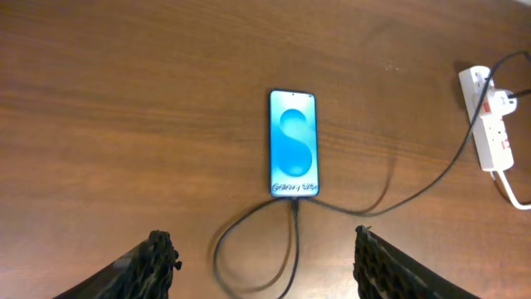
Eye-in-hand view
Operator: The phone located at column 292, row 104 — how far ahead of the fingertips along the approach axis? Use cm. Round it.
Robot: 33
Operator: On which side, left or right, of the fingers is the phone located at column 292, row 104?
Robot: right
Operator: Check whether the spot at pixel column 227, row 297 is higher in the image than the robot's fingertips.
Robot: no
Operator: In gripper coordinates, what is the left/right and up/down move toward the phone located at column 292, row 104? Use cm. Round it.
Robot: right by 4 and down by 5
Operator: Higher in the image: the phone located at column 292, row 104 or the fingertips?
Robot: the phone located at column 292, row 104
